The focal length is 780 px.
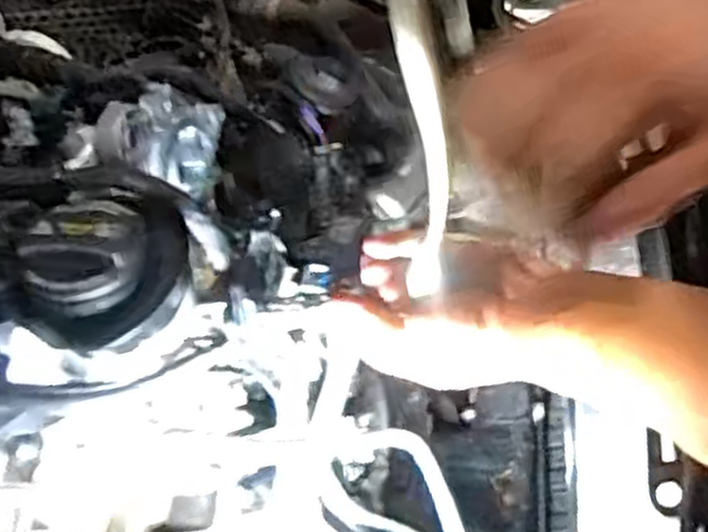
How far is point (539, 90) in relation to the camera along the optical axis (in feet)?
0.749

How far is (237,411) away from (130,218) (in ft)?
0.557

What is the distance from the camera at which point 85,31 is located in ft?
2.200

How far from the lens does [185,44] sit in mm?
651

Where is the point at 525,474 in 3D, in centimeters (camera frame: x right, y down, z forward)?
(19.7, 23.0, 89.1)

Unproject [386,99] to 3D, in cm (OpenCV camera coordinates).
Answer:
(3.3, -15.9, 73.5)

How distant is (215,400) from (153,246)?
153mm

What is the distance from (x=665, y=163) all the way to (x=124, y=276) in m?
0.260

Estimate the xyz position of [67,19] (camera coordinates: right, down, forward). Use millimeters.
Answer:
(-228, -207, 685)

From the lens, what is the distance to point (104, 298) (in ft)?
1.309

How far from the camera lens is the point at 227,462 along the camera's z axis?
0.529m

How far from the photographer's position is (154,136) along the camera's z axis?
0.480 metres

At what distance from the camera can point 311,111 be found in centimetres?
58.0

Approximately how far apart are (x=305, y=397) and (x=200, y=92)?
23.4 centimetres

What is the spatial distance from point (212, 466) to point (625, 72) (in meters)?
0.389

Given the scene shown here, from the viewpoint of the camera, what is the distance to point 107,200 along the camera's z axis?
42.6 centimetres

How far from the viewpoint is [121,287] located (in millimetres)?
400
